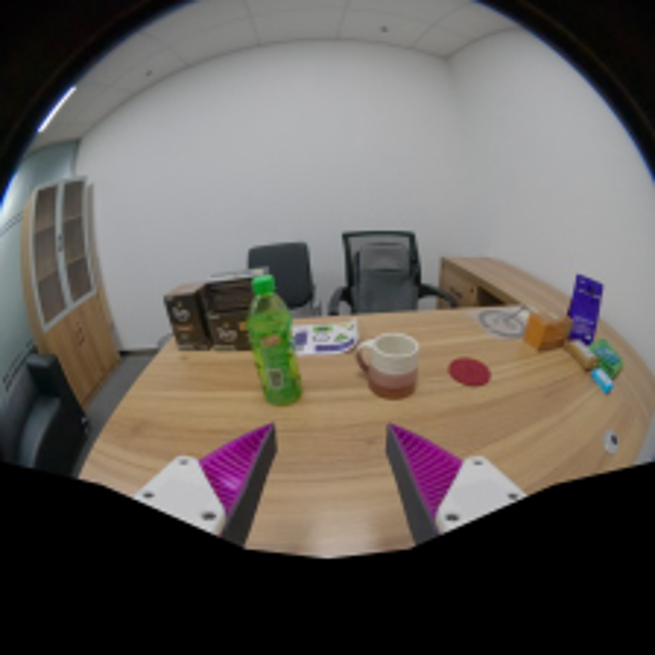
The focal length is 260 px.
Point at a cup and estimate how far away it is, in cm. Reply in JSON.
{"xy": [393, 372], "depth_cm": 37.2}
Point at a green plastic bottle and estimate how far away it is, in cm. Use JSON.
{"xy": [270, 320], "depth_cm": 33.6}
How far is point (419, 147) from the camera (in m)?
1.412
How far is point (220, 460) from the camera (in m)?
0.098
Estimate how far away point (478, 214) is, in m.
1.507
